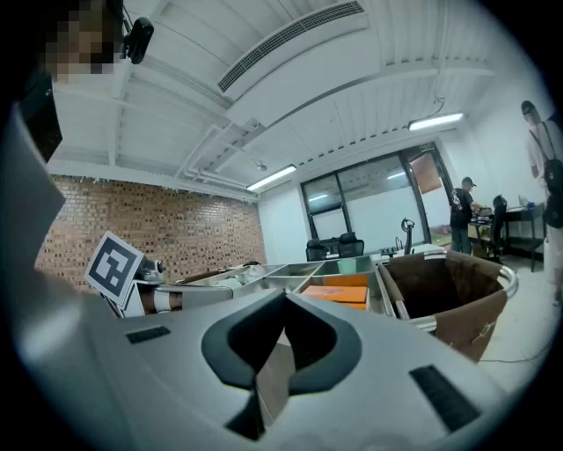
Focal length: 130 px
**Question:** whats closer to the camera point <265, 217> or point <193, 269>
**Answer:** point <193, 269>

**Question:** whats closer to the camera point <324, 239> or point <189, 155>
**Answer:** point <189, 155>

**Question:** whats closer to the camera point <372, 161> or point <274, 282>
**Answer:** point <274, 282>

